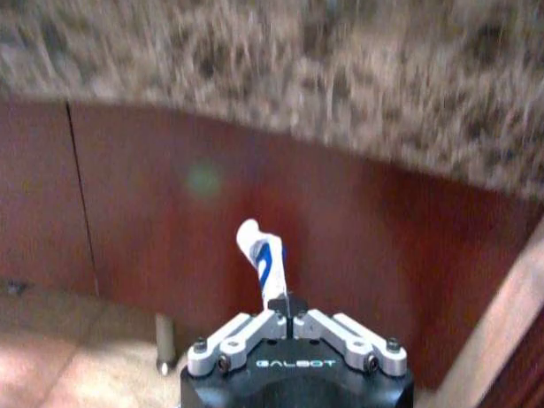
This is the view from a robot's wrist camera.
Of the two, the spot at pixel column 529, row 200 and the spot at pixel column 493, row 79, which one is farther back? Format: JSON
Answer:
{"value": "spot at pixel column 529, row 200"}
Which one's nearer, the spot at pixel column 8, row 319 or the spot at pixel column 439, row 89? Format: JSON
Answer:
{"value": "spot at pixel column 439, row 89"}
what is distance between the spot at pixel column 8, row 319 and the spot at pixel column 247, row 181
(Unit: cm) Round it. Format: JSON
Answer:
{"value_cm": 78}
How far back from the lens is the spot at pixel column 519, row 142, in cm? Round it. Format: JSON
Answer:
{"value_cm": 37}
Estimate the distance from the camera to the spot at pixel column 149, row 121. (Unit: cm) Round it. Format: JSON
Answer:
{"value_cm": 46}
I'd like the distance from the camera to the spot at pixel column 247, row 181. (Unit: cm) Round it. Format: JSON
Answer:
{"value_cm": 48}
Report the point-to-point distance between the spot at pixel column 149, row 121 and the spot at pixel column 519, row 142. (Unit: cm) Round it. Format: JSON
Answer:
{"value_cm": 53}
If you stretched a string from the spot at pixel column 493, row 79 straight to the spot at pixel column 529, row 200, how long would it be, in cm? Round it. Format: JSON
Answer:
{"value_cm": 19}
